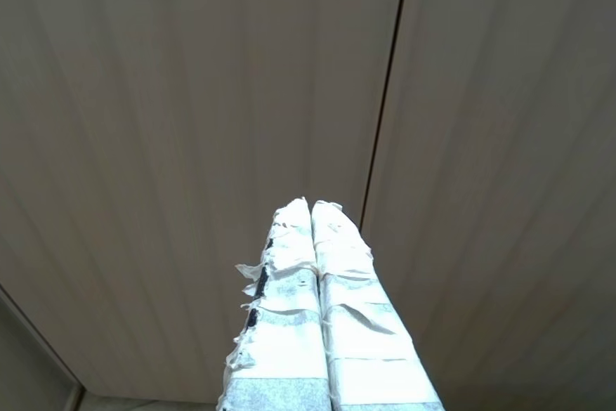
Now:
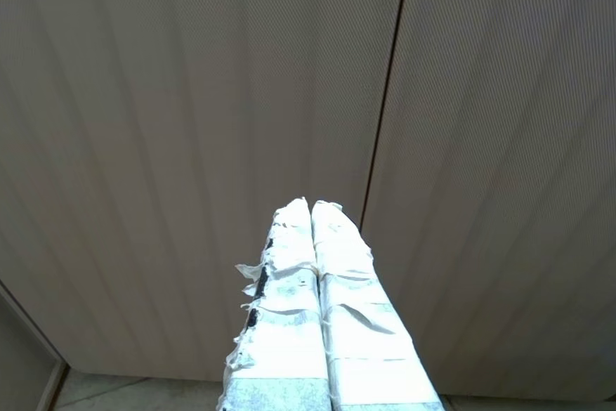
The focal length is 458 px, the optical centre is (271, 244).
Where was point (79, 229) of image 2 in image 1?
[102, 278]
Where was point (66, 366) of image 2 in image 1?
[81, 388]
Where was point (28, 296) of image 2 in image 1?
[52, 329]
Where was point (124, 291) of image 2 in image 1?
[140, 328]
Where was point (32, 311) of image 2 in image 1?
[54, 342]
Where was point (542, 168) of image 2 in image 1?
[506, 239]
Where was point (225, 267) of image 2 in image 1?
[232, 309]
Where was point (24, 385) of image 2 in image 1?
[46, 407]
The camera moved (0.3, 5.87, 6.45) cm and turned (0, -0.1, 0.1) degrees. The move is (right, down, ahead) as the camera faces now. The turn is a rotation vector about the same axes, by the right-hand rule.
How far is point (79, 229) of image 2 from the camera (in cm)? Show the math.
Same point in image 1: (102, 278)
Lens distortion: small
With the camera's turn undone = (102, 278) rotated by (0, 0.1, -0.1) degrees = (103, 278)
Disparity in y = 278 - 229 = 49 px
Pixels from centre = 278 - 244 = 34 px
Depth = (focal length * move down - pixels from centre * move ahead) / disparity = (458 * 5.87 - 34 * 6.45) / 49 = (2688.46 - 219.3) / 49 = 2469.16 / 49 = 50.4 cm
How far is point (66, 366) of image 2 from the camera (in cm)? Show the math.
Same point in image 1: (81, 388)
Lens distortion: small
With the camera's turn undone = (81, 388) rotated by (0, 0.1, -0.1) degrees = (82, 388)
Disparity in y = 388 - 366 = 22 px
Pixels from centre = 388 - 244 = 144 px
Depth = (focal length * move down - pixels from centre * move ahead) / disparity = (458 * 5.87 - 144 * 6.45) / 22 = (2688.46 - 928.8) / 22 = 1759.66 / 22 = 80.0 cm
